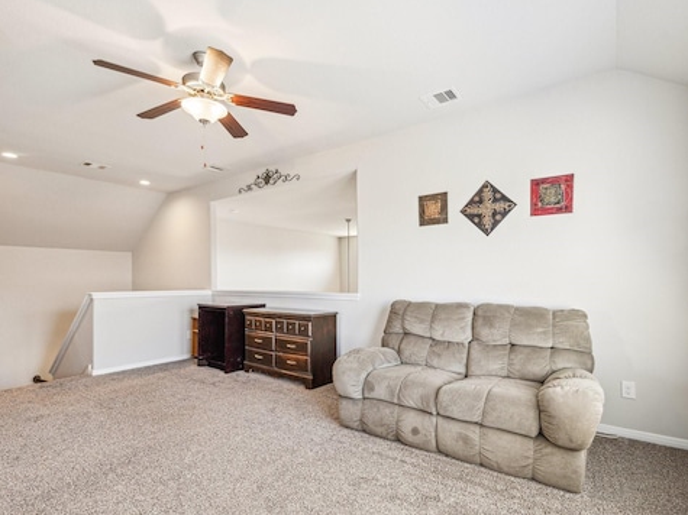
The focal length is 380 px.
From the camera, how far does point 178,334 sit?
559 centimetres

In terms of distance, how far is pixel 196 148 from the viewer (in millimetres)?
4552

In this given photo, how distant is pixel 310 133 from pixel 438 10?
2068mm

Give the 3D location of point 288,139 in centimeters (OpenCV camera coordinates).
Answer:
(-59, -127, 425)

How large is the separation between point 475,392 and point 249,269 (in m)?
5.19

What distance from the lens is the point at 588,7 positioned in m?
2.12

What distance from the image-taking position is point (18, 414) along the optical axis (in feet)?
11.0

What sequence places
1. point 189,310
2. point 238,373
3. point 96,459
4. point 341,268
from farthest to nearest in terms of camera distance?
point 341,268
point 189,310
point 238,373
point 96,459

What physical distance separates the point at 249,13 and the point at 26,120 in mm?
2861

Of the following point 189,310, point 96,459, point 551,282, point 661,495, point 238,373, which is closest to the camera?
point 661,495

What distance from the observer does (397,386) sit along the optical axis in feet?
8.73

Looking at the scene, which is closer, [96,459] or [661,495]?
[661,495]

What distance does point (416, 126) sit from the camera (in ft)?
12.4

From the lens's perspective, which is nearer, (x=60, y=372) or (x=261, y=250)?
(x=60, y=372)

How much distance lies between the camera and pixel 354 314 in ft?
13.9

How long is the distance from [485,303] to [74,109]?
393 centimetres

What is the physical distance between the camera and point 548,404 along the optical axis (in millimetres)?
2014

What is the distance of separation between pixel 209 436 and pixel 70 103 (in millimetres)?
2972

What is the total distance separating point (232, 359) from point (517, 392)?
3.53 metres

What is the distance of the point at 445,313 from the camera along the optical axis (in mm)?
3159

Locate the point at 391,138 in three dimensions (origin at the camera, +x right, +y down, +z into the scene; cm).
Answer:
(50, -122, 397)

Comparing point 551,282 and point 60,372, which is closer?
point 551,282

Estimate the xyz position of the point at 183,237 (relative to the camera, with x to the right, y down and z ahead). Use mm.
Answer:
(-2678, -315, 6568)
